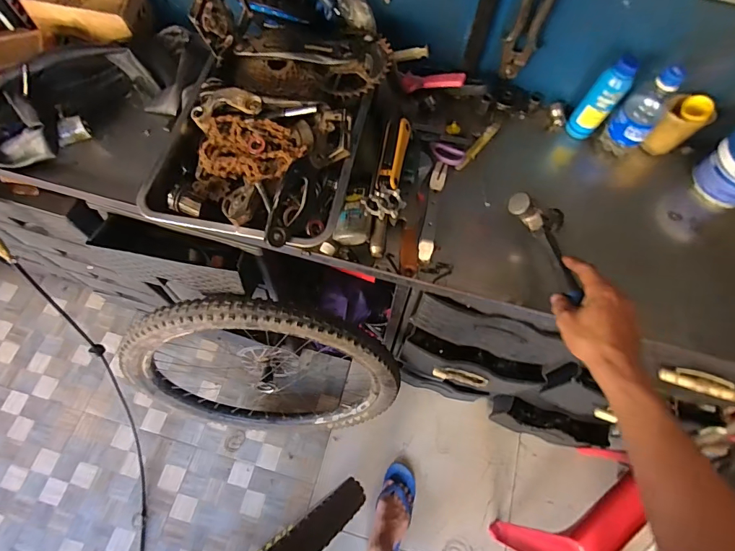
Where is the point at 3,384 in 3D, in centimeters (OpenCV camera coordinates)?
(-119.0, 35.8, 134.6)

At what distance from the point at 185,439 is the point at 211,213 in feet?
3.349

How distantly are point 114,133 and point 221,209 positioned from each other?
341 millimetres

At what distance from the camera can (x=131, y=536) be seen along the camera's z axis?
3.918ft

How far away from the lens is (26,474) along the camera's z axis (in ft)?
4.097

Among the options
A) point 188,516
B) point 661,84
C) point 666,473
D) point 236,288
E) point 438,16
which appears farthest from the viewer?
point 188,516

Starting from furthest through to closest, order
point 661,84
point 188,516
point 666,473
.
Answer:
point 188,516
point 661,84
point 666,473

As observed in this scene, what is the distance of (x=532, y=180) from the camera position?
2.647 ft

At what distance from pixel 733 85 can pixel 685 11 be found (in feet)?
0.573

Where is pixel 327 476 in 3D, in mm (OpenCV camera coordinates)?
(-125, 625, 1278)

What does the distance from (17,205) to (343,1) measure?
731 millimetres

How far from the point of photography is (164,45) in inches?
30.14

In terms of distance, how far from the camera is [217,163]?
603 mm

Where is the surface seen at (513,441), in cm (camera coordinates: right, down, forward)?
(46.9, 53.1, 131.8)

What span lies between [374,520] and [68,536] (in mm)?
882

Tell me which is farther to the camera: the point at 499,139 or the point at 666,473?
the point at 499,139

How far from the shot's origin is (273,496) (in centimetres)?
125.7

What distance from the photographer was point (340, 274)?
49.88 inches

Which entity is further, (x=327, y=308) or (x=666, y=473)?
(x=327, y=308)

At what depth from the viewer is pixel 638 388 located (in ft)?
1.334

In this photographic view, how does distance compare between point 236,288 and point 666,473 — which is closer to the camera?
point 666,473

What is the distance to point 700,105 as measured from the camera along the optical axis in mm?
663

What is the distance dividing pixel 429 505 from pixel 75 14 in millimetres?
1476
